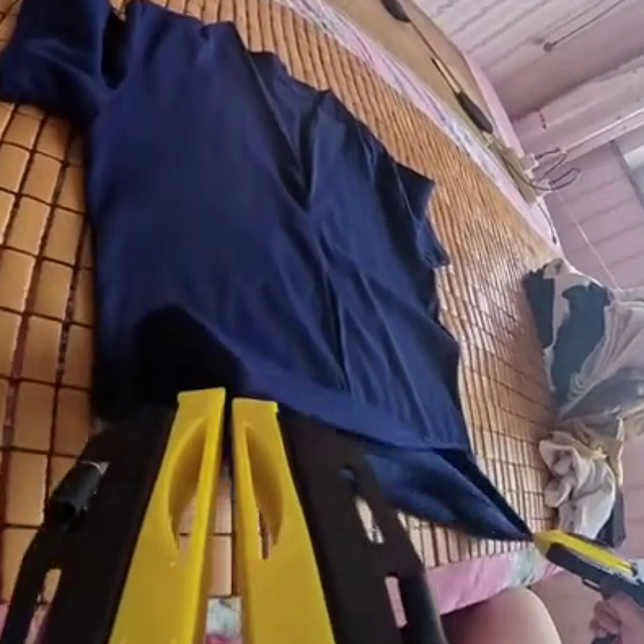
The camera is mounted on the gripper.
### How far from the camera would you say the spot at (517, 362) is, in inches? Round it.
I'd say 26 inches.

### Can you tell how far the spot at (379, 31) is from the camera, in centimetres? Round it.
87 centimetres, roughly.

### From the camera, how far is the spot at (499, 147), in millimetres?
About 1140 millimetres.

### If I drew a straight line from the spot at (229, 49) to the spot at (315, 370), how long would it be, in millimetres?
Roughly 333 millimetres.

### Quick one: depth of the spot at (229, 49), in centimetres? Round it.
Approximately 42 centimetres.

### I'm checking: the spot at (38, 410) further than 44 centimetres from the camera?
No.

